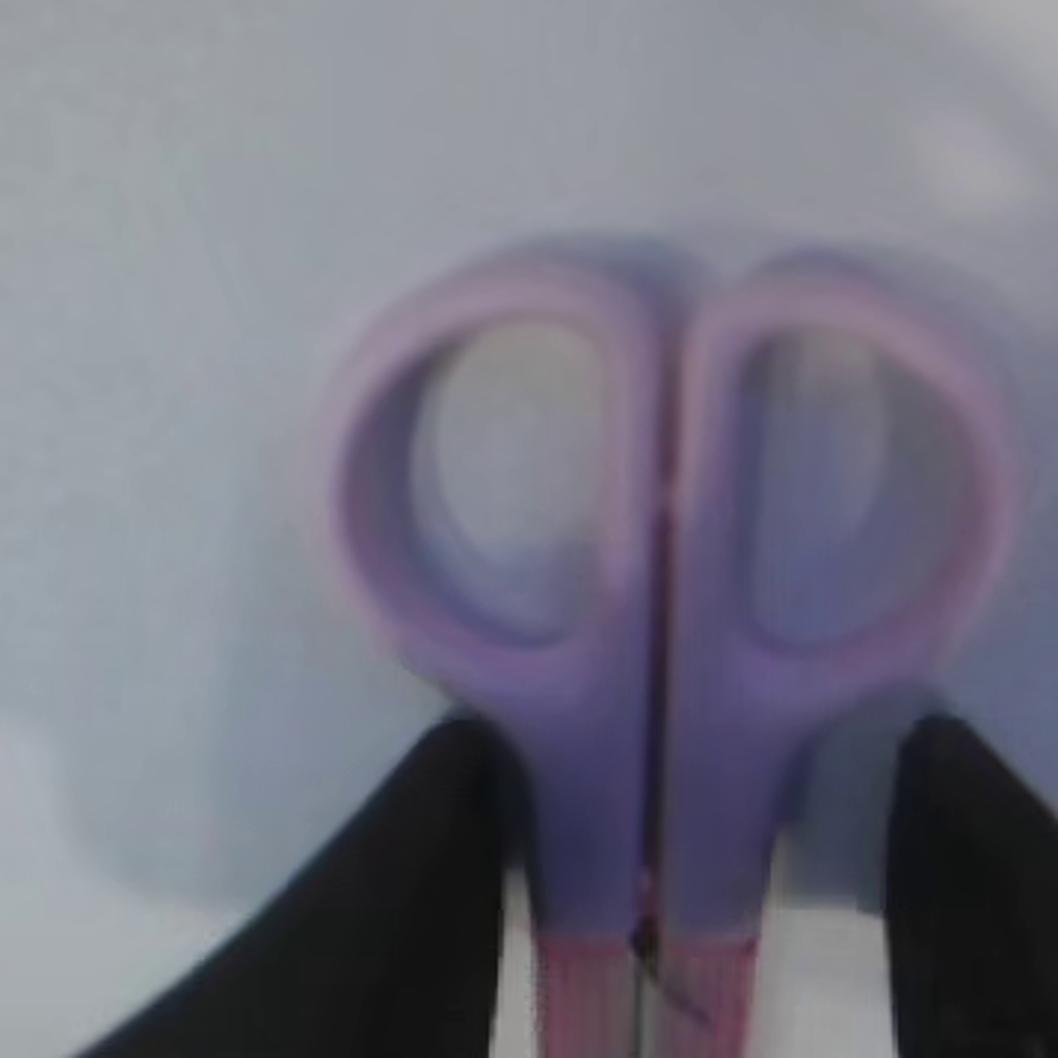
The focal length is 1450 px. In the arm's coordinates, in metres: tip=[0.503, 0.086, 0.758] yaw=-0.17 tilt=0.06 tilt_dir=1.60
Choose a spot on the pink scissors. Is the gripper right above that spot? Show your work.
Pink scissors: pixel (656, 721)
Going straight down, the gripper lands at: (694, 819)
Gap right in the picture ≈ -0.003 m
Gap up in the picture ≈ 0.014 m
Picture right, in the arm's axes = (cos(yaw), sin(yaw)) = (cos(-0.17), sin(-0.17)) = (0.986, -0.169)
Picture up, in the arm's axes = (-sin(yaw), cos(yaw)) = (0.169, 0.986)
Move = gap right * picture right + gap up * picture up = -0.003 * (0.986, -0.169) + 0.014 * (0.169, 0.986) = (-0.001, 0.014) m
Target = tip + move = (0.503, 0.086) + (-0.001, 0.014) = (0.502, 0.100) m
Distance to move = sqrt((-0.001)^2 + 0.014^2) = 0.014 m
Lined up (within 0.02 m)? 0.014 < 0.02, so yes
